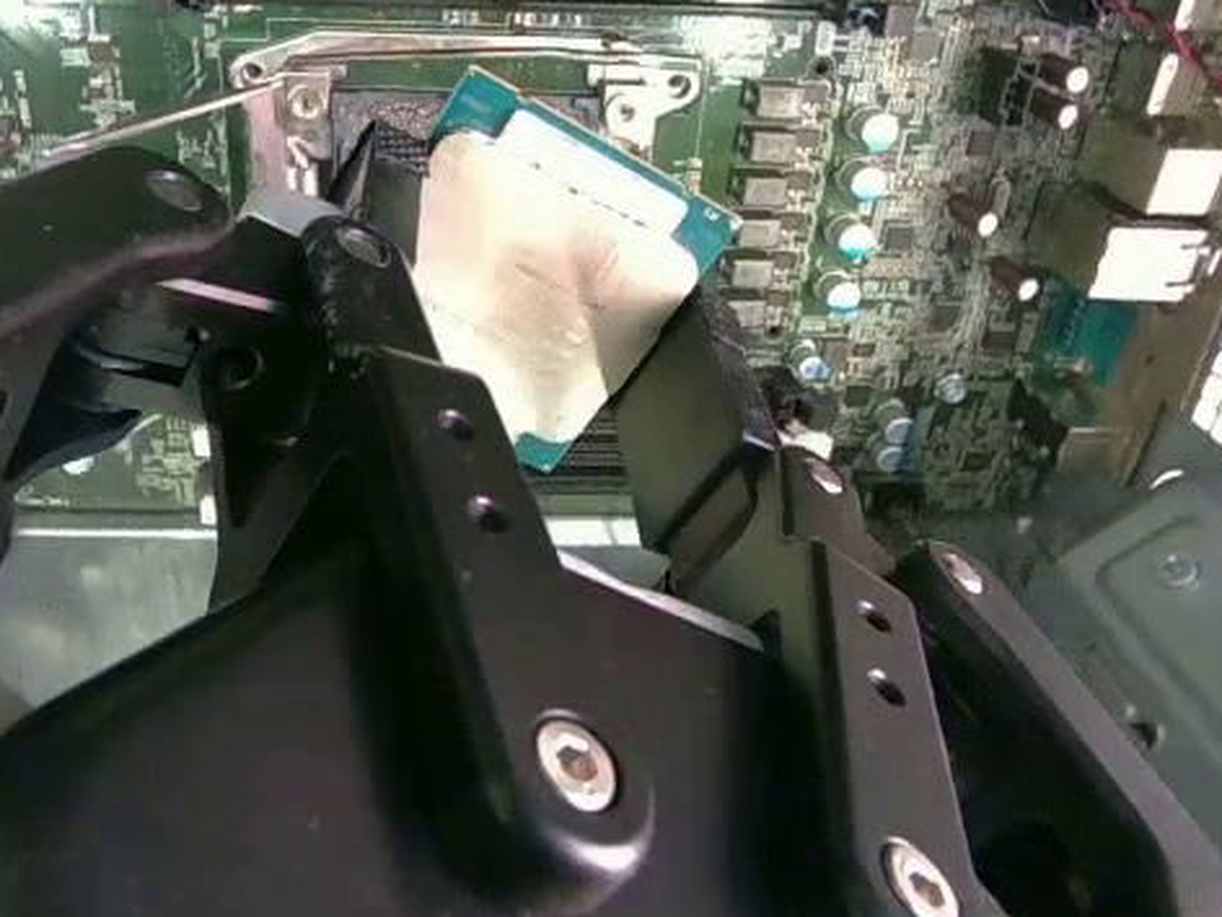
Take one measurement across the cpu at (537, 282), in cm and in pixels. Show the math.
Real span ≈ 4.1 cm
Opposite edges: (421, 210), (645, 350)
Span in the image = sqrt((645 - 421)^2 + (350 - 210)^2) = 264 px
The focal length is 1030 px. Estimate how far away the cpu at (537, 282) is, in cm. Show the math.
Distance = focal length * real span / span in the image = 1030 * 4.1 / 264 = 16.0 cm
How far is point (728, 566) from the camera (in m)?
0.118
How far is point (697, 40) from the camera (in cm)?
22.6
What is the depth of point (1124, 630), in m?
0.215
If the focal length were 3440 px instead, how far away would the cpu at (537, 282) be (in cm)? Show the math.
Distance = focal length * real span / span in the image = 3440 * 4.1 / 264 = 53.4 cm
